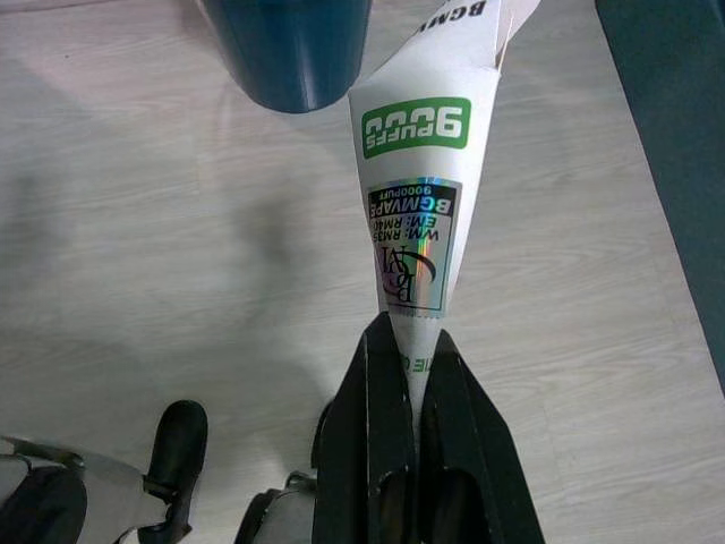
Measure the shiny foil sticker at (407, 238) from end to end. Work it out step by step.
Physical span ≈ 2.2 cm
Opposite edges: (398, 311), (416, 178)
Span in pixels = sqrt((416 - 398)^2 + (311 - 178)^2) = 134 px
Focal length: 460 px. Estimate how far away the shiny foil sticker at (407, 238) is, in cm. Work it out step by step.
Depth = focal length * physical span / span in pixels = 460 * 2.2 / 134 = 7.6 cm
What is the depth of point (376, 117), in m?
0.076
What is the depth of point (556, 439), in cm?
65.3
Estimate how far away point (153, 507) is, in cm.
54.5
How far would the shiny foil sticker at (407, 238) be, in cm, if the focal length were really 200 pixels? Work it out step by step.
Depth = focal length * physical span / span in pixels = 200 * 2.2 / 134 = 3.3 cm
